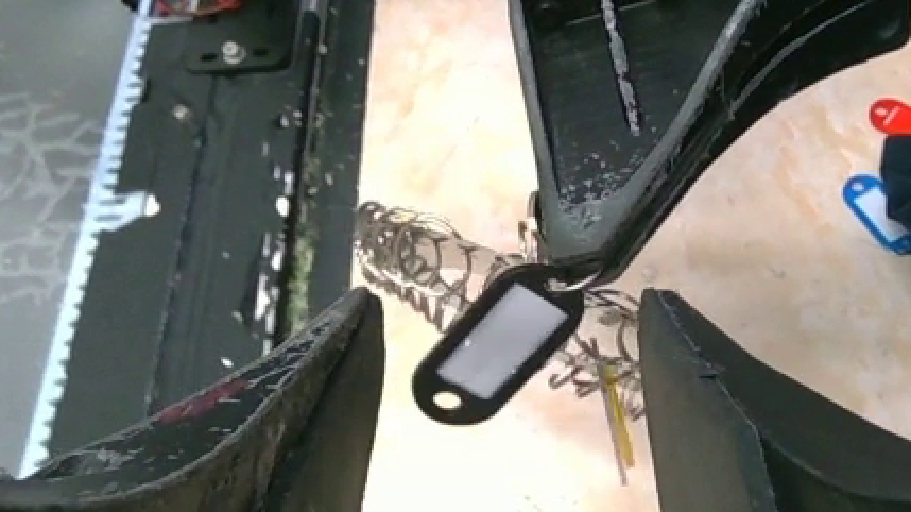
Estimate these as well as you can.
**Were the wrist camera rolled upside down about its lens axis, would the black tag seen at (521, 319) show up to the right or left of the red tag seen at (892, 117)?**
right

**With zero at the image's left edge, would a horizontal ruler reading at the blue tag seen at (865, 196) exceed one at the black tag seen at (521, 319)?**
yes

**Cropping in from just one edge, from which edge, top or bottom, would the blue tag seen at (865, 196) survive longer than the black tag seen at (521, 319)?**
bottom

